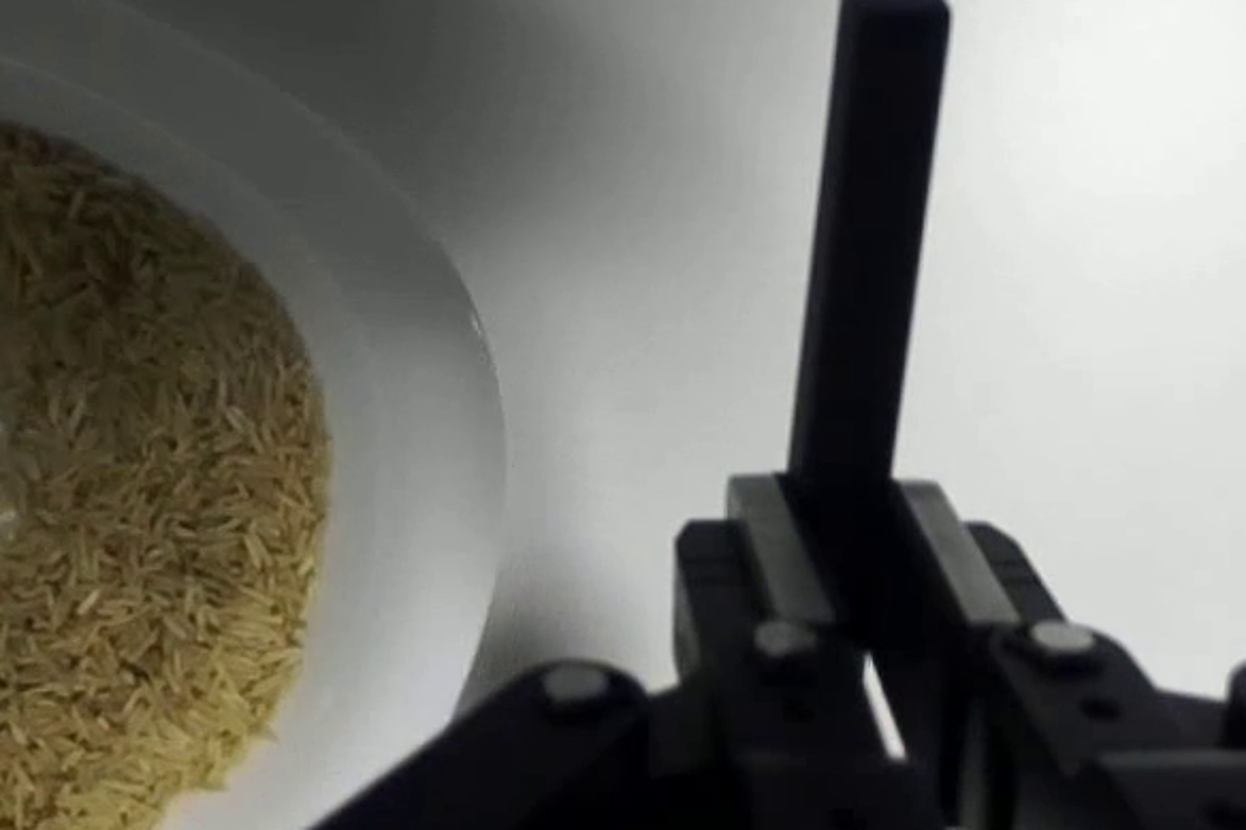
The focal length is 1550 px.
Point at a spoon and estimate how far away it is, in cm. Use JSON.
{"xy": [875, 235], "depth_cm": 15.8}
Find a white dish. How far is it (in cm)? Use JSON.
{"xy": [397, 504], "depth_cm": 30.1}
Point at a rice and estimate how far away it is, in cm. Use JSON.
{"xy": [109, 609], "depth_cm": 30.9}
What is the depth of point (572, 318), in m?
0.31
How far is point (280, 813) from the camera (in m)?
0.32
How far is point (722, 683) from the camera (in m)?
0.13
